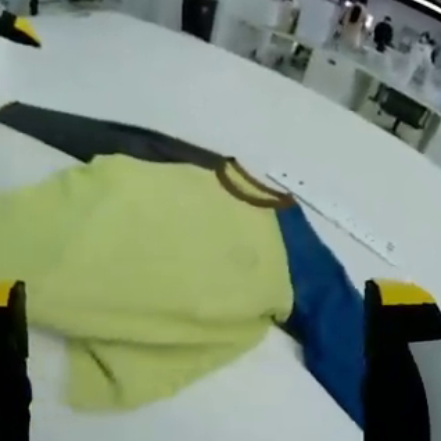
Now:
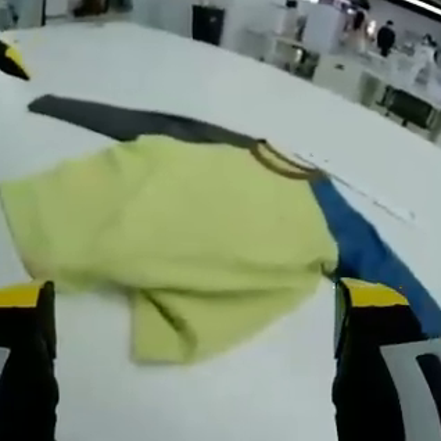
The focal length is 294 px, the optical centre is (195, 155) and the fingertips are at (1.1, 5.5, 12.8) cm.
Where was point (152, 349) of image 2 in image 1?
[87, 398]
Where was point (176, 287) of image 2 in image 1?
[116, 334]
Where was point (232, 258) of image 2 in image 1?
[177, 303]
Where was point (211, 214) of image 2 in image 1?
[161, 250]
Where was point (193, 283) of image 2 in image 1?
[131, 332]
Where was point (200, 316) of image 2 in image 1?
[136, 366]
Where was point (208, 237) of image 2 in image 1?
[155, 278]
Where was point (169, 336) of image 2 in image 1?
[105, 384]
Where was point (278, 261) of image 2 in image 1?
[225, 307]
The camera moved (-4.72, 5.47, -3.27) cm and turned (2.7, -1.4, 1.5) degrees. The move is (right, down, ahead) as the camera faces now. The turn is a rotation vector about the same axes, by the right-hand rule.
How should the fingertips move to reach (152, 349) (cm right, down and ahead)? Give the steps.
Match in image 1: (87, 398)
Lens distortion: too large to triangulate
Estimated depth ~ 20.0 cm
Right of the camera ~ -3.4 cm
Down from the camera ~ 15.7 cm
From the fingertips = (right, down, depth) - fingertips = (-3.4, 15.7, 20.0) - (1.1, 5.5, 12.8) = (-4.5, 10.2, 7.2) cm
If I closed now, would that point be between the fingertips? no
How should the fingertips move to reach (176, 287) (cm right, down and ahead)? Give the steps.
Match in image 1: (116, 334)
Lens distortion: too large to triangulate
Estimated depth ~ 24.5 cm
Right of the camera ~ -1.6 cm
Down from the camera ~ 11.9 cm
From the fingertips = (right, down, depth) - fingertips = (-1.6, 11.9, 24.5) - (1.1, 5.5, 12.8) = (-2.7, 6.4, 11.7) cm
If I closed now, would that point be between the fingertips? no
